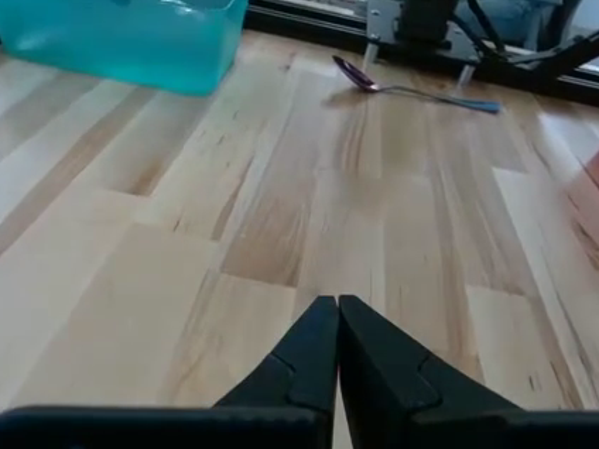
Input: Is the point at (503,119) set back farther from the camera than the point at (161,268)? Reply YES or NO.
Output: YES.
Input: Tell me the distance from the viewpoint to the point at (331,236). Answer in centimeters.
Output: 25.9 centimeters.
Input: i need the depth for the point at (565,158)
Answer in centimeters.
Output: 39.5 centimeters.
Input: Camera-to-point at (455,167) range (centimeters)?
Output: 34.9 centimeters.
